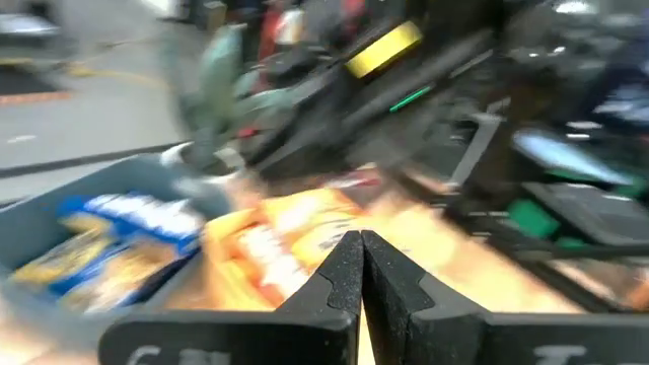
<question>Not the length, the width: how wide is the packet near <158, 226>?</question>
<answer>1.9 in</answer>
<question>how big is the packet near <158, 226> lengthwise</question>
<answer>5.3 in</answer>
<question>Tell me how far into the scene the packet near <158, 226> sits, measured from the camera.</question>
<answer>12.2 in</answer>
